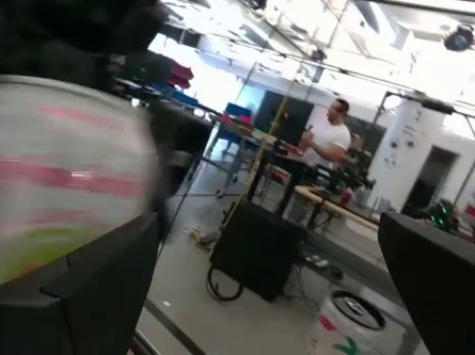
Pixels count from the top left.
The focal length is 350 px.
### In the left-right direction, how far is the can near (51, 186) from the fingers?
6.8 cm left

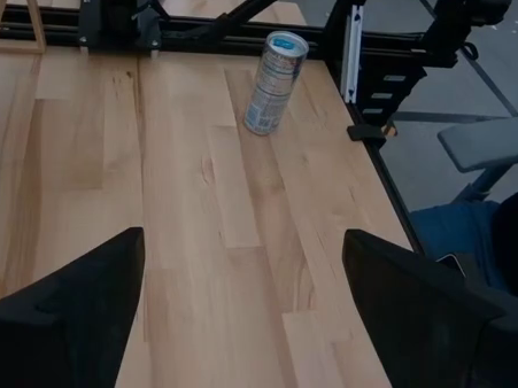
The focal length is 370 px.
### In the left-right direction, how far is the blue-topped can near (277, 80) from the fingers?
6.0 cm right

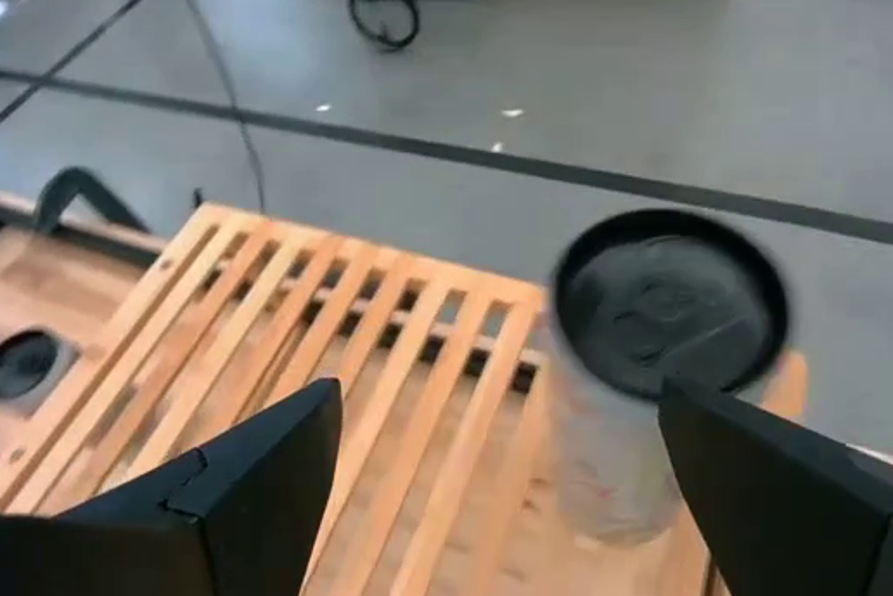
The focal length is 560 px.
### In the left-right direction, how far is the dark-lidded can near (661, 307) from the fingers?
3.8 cm right

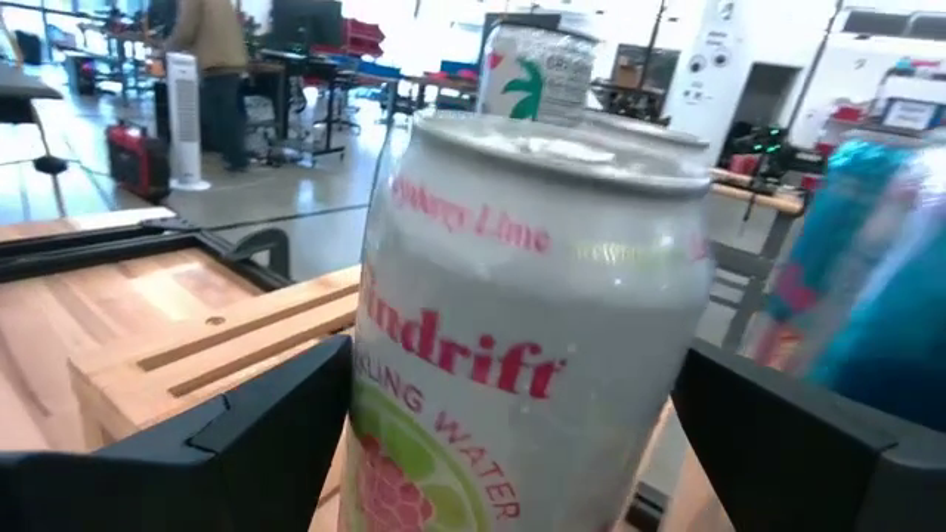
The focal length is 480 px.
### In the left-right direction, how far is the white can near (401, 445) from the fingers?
2.2 cm left

